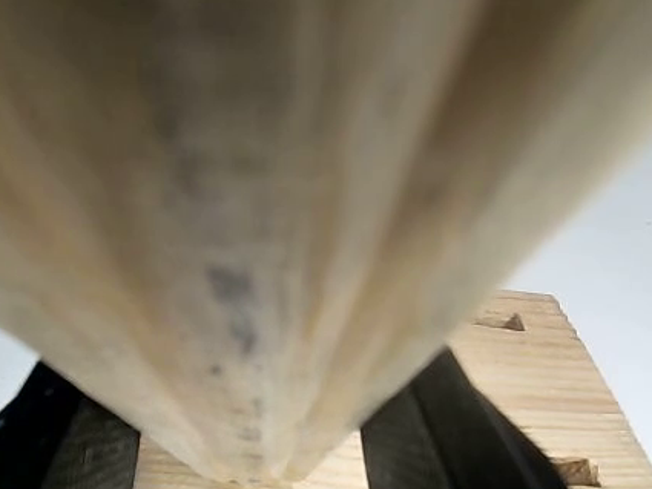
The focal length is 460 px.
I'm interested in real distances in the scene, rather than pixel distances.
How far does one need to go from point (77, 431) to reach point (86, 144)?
0.136ft

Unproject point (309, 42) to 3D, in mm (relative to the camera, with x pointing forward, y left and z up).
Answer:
(38, 1, 15)

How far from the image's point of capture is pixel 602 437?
0.531 feet

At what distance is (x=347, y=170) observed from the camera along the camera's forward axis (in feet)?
0.145

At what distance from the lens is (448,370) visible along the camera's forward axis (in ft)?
0.233

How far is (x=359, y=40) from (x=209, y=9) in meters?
0.012

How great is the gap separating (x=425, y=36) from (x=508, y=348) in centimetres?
16.2

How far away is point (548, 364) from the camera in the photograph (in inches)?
7.02

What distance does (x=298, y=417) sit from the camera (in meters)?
0.070

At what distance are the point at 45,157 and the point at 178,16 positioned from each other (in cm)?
1.7

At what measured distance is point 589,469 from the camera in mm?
154

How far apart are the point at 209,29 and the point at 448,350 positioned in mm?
58

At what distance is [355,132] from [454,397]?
0.143ft

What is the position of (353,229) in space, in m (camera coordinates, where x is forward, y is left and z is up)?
(0.048, -0.003, 0.001)

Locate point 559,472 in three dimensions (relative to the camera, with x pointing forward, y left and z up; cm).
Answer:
(6.1, -3.0, -2.9)

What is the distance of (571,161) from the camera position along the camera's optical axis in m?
0.050

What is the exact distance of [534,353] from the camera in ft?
0.593

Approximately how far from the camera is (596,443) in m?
0.159
